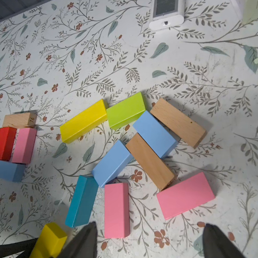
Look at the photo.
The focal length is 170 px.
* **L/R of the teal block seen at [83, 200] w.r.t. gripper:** left
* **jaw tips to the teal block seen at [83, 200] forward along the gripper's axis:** 11 centimetres
